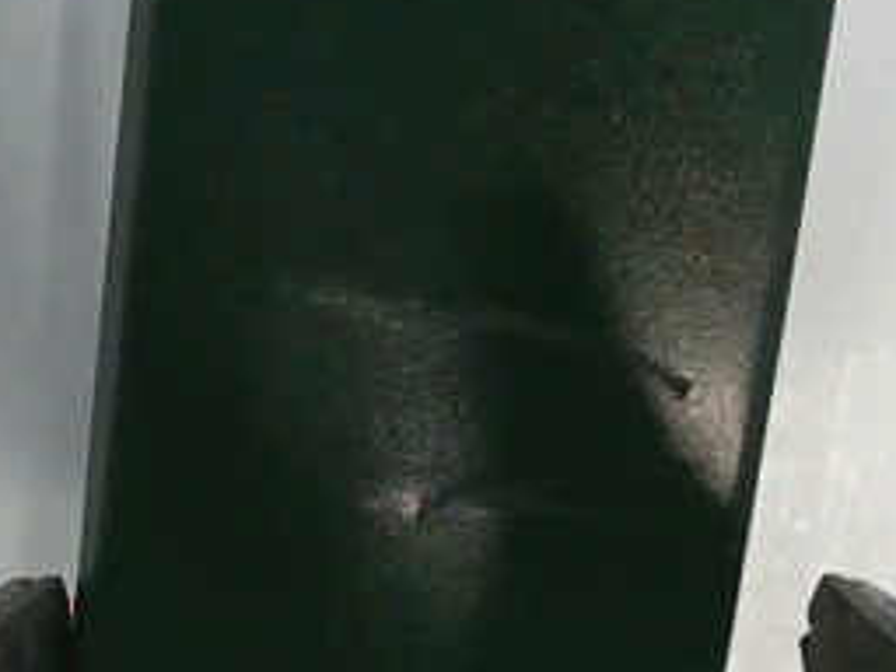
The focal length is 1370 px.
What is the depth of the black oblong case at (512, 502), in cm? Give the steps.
Physical span ≈ 6.9 cm
Opposite edges: (92, 460), (747, 526)
Span in the image = √((747 - 92)² + (526 - 460)²) = 658 px
Depth = focal length × physical span / span in the image = 1370 × 6.9 / 658 = 14.4 cm
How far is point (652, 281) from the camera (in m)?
0.14
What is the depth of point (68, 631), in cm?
14.9
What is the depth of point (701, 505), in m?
0.15
